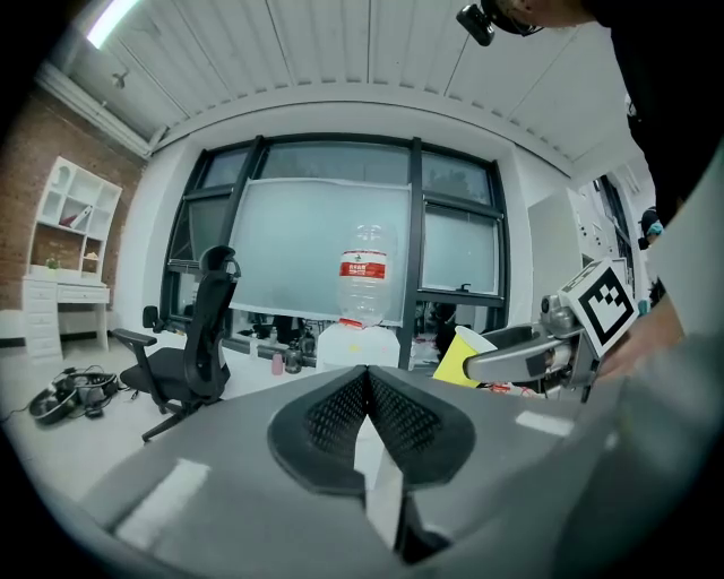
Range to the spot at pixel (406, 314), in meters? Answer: 1.220 m
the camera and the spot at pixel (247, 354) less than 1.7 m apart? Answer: Yes
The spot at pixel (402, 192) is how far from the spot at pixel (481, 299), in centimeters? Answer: 111.9 cm
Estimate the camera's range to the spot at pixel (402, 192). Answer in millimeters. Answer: 1339 mm
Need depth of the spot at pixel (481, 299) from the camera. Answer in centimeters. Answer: 125.3 cm
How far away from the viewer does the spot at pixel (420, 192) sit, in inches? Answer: 50.0 in
